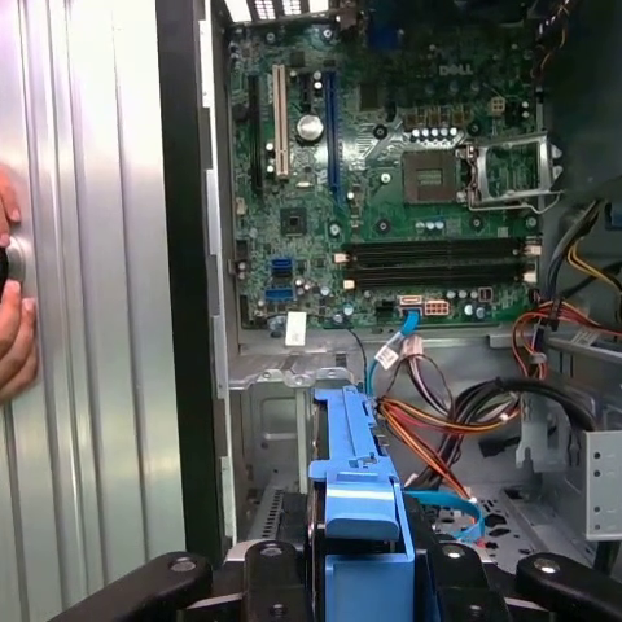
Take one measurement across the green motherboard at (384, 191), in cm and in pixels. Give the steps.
Real span ≈ 22.4 cm
Opposite edges: (384, 42), (384, 324)
Span in pixels = 324 - 42 = 282 px
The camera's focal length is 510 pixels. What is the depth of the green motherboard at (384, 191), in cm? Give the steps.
Depth = focal length × real span / span in pixels = 510 × 22.4 / 282 = 40.5 cm
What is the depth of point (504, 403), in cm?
40.4
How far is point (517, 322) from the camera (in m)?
0.40
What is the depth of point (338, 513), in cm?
11.6
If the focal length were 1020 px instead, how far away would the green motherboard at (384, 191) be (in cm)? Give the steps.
Depth = focal length × real span / span in pixels = 1020 × 22.4 / 282 = 81.0 cm
